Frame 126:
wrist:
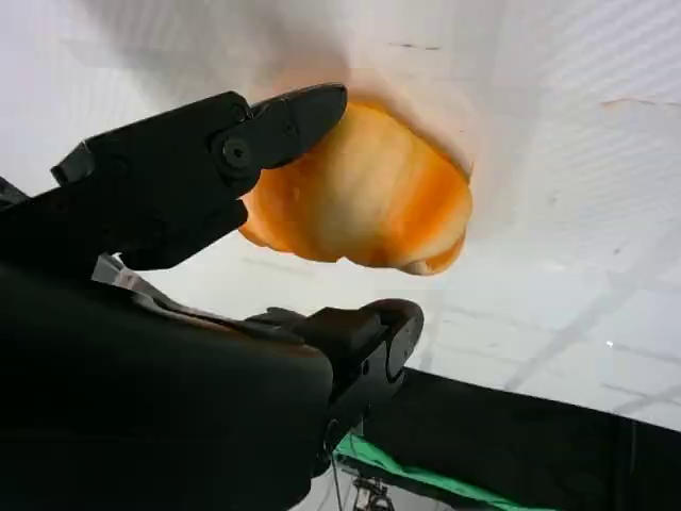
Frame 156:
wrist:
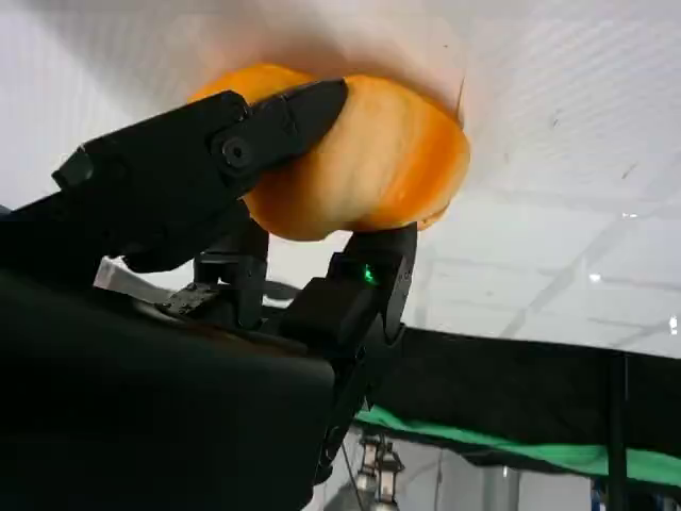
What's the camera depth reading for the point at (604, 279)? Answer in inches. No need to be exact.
Roughly 10 inches from the viewpoint.
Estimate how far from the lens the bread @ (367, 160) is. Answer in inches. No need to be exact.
I'd estimate 5 inches.
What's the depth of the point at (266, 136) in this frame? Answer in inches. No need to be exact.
Approximately 3 inches.
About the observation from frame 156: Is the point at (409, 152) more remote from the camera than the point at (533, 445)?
No.
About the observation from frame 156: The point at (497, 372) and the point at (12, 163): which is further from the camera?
The point at (497, 372).
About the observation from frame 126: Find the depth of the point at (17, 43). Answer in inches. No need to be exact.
Roughly 7 inches from the viewpoint.
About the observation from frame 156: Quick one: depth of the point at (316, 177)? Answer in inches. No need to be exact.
5 inches.
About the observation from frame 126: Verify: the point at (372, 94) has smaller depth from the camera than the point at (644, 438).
Yes.
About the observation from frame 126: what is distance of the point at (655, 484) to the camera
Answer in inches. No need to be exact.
Roughly 24 inches.
